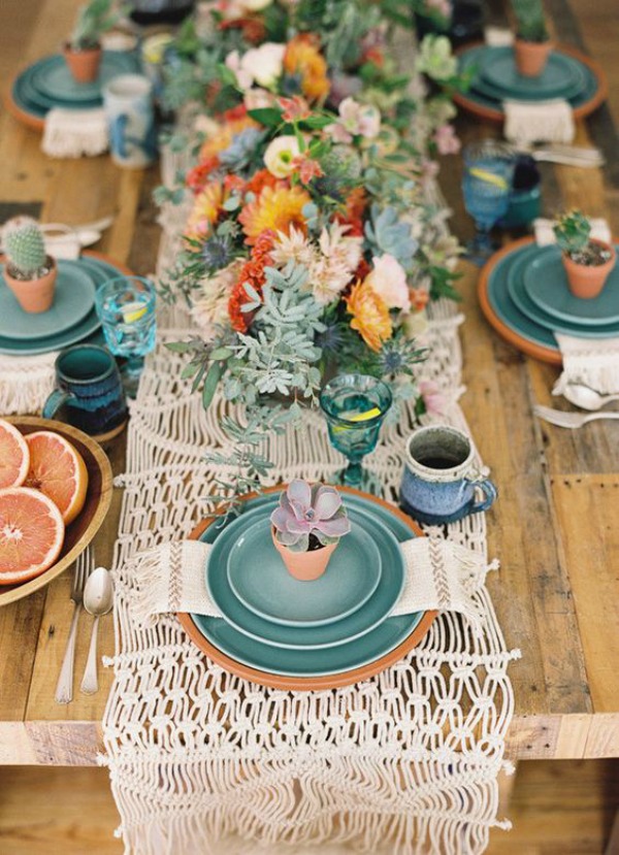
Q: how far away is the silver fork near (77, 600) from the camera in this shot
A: About 1.87 m
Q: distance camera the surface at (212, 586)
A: About 1.82 m
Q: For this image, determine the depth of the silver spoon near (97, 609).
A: About 1.85 m
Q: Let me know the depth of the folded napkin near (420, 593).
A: About 1.81 m
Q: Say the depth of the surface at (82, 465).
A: About 1.92 m
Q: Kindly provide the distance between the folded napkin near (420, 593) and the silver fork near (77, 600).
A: About 0.42 m
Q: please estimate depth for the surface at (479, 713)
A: About 1.75 m
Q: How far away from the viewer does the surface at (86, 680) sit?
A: About 1.77 m
